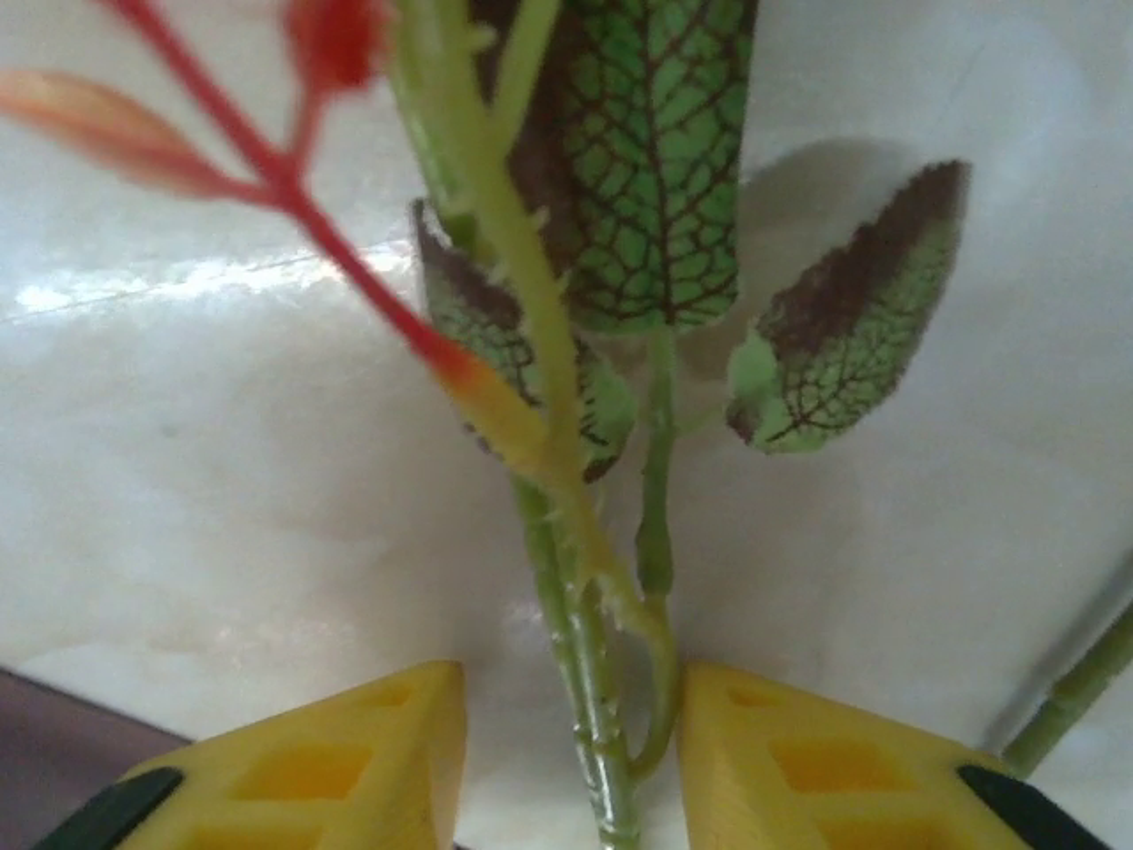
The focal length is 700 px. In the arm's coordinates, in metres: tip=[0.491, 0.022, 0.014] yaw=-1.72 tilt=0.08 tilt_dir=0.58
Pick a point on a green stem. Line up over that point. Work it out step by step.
Green stem: at (572, 615)
Going straight down, the gripper lands at: (571, 695)
Error right in the picture ≈ 0.000 m
Error up in the picture ≈ 0.017 m
Picture right, in the arm's axes = (cos(yaw), sin(yaw)) = (cos(-1.72), sin(-1.72)) = (-0.149, -0.989)
Picture up, in the arm's axes = (-sin(yaw), cos(yaw)) = (0.989, -0.149)
Move = error right × picture right + error up × picture up = 0.000 × (-0.149, -0.989) + 0.017 × (0.989, -0.149) = (0.017, -0.003) m
New position = tip + move = (0.491, 0.022) + (0.017, -0.003) = (0.508, 0.019) m
Length of the move = √(0.017² + (-0.003)²) = 0.017 m
Already lined up (within 0.02 m)? 0.017 < 0.02, so yes
